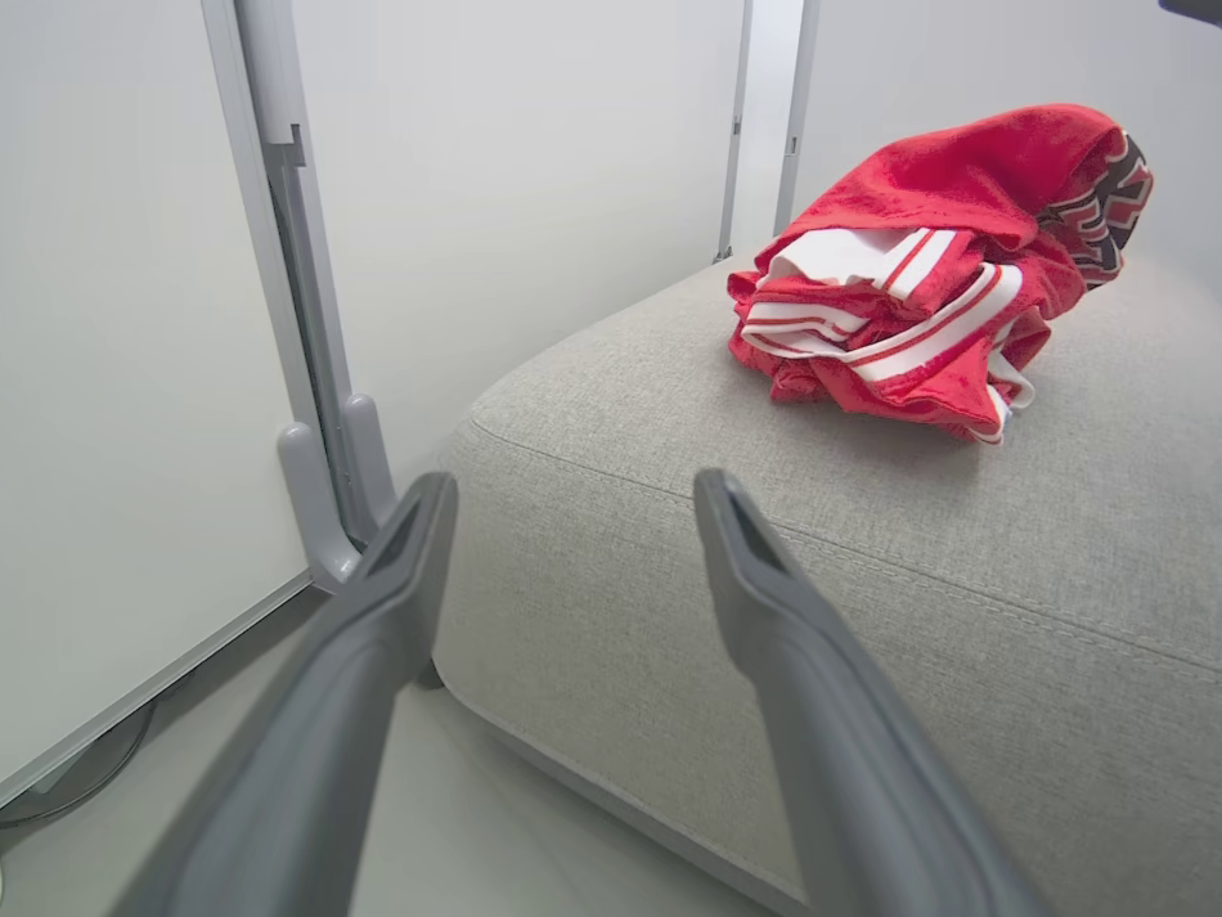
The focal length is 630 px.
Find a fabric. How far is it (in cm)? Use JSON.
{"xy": [899, 297], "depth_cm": 28.5}
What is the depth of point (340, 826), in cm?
6.4
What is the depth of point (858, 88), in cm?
114.4
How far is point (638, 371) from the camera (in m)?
0.42
